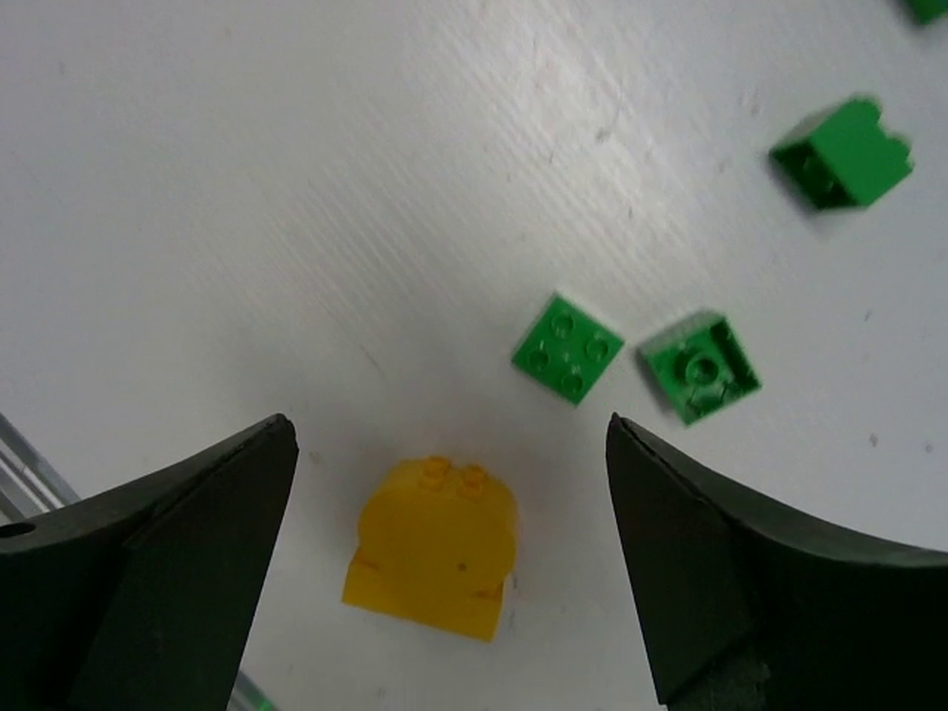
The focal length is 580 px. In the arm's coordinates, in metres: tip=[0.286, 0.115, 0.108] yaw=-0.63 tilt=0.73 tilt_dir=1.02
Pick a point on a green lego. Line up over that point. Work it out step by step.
Green lego: at (568, 348)
Where the gripper would land: (476, 366)
Offset right in the picture ≈ 0.036 m
Offset up in the picture ≈ 0.012 m
Picture right, in the arm's axes = (cos(yaw), sin(yaw)) = (cos(-0.63), sin(-0.63)) = (0.808, -0.589)
Picture up, in the arm's axes = (-sin(yaw), cos(yaw)) = (0.589, 0.808)
Move = offset right * picture right + offset up * picture up = 0.036 * (0.808, -0.589) + 0.012 * (0.589, 0.808) = (0.036, -0.012) m
New position = tip + move = (0.286, 0.115) + (0.036, -0.012) = (0.322, 0.103) m
Length of the move = sqrt(0.036^2 + (-0.012)^2) = 0.038 m
Lined up before moving (within 0.02 m)? 0.038 >= 0.02, so no
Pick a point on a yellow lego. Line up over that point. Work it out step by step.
Yellow lego: at (433, 562)
Where the gripper would land: (476, 366)
Offset right in the picture ≈ -0.014 m
Offset up in the picture ≈ -0.074 m
Picture right, in the arm's axes = (cos(yaw), sin(yaw)) = (cos(-0.63), sin(-0.63)) = (0.808, -0.589)
Picture up, in the arm's axes = (-sin(yaw), cos(yaw)) = (0.589, 0.808)
Move = offset right * picture right + offset up * picture up = -0.014 * (0.808, -0.589) + (-0.074) * (0.589, 0.808) = (-0.055, -0.052) m
New position = tip + move = (0.286, 0.115) + (-0.055, -0.052) = (0.231, 0.063) m
Length of the move = sqrt((-0.055)^2 + (-0.052)^2) = 0.076 m
Lined up before moving (within 0.02 m)? 0.076 >= 0.02, so no
